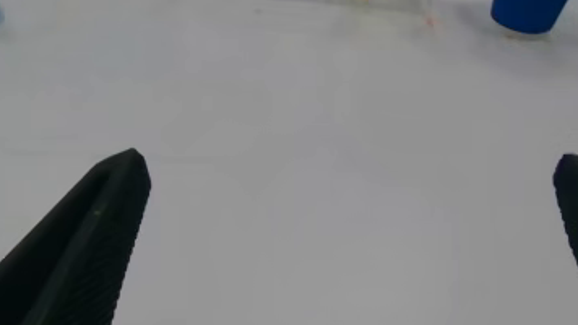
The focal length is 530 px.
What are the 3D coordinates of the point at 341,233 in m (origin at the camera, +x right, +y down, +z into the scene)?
(0.030, 0.040, 0.294)

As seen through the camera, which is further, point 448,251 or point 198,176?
point 198,176

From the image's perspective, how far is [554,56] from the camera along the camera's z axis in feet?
1.519

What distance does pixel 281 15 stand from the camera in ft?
1.600

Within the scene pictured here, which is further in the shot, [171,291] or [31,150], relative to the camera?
[31,150]

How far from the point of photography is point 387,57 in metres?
0.444

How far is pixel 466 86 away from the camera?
41.8cm

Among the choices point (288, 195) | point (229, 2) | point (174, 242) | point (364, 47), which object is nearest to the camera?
point (174, 242)

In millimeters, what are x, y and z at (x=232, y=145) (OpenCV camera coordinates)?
(-36, -11, 346)

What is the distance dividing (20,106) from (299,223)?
211 mm

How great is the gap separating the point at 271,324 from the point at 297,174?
107 millimetres

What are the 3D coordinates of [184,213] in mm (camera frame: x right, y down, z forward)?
(-59, 29, 299)

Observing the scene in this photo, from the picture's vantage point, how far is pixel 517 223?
30.7 centimetres

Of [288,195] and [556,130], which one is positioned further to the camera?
[556,130]

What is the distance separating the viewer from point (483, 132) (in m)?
0.372

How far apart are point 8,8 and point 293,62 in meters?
0.252

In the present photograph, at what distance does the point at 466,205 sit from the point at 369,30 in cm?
22.1

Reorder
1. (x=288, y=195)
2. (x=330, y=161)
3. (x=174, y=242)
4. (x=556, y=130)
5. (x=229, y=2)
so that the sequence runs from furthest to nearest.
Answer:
(x=229, y=2) > (x=556, y=130) > (x=330, y=161) > (x=288, y=195) > (x=174, y=242)

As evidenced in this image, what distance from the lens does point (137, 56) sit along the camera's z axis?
42.2 centimetres

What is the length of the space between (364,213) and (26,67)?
10.80 inches

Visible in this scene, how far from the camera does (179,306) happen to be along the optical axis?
253 mm

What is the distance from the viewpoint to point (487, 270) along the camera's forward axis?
0.916 feet

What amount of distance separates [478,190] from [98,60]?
0.967 ft
